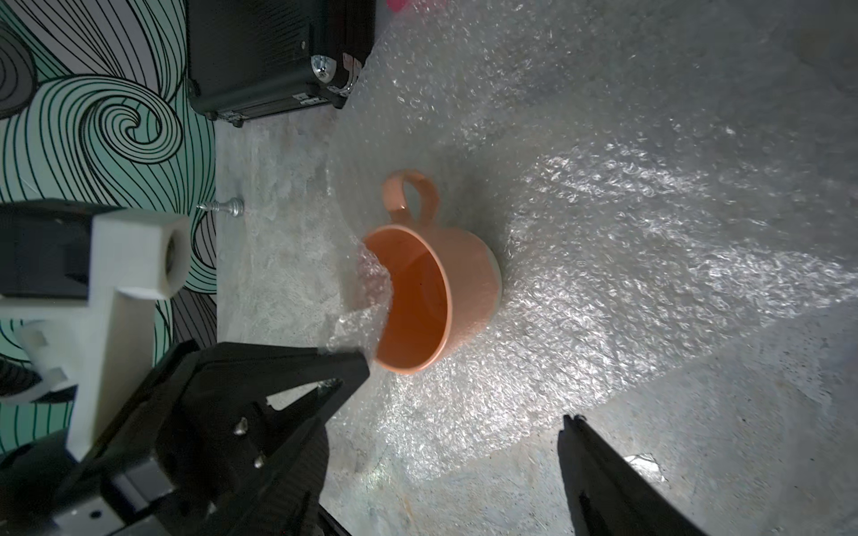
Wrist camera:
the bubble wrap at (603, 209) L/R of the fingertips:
right
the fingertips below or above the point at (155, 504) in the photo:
above
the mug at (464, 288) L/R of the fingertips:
right
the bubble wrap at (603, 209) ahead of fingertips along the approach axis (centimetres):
14.2
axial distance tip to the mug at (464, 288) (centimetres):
10.0
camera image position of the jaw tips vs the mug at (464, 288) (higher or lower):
lower
